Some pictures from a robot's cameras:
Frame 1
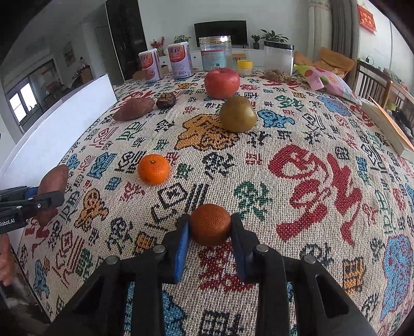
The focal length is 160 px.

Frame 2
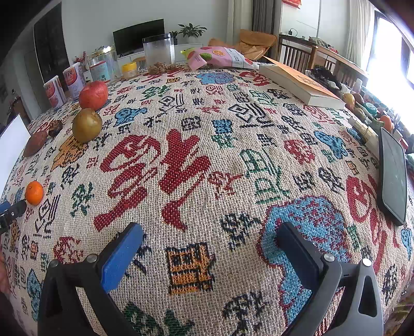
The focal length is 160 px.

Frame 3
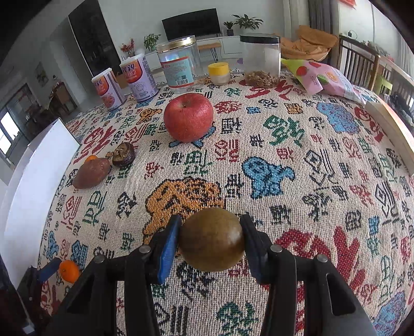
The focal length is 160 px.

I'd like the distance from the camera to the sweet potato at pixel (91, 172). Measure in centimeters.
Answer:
18.5
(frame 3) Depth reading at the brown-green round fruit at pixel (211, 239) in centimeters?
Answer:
8.9
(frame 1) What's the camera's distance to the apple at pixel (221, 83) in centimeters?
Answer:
24.2
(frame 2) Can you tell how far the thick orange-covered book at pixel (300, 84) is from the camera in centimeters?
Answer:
24.1
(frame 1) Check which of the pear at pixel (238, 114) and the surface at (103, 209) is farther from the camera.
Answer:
pear at pixel (238, 114)
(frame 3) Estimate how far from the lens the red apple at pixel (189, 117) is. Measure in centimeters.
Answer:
17.8
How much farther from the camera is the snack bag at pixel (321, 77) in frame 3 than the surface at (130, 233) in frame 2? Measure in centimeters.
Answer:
12.3
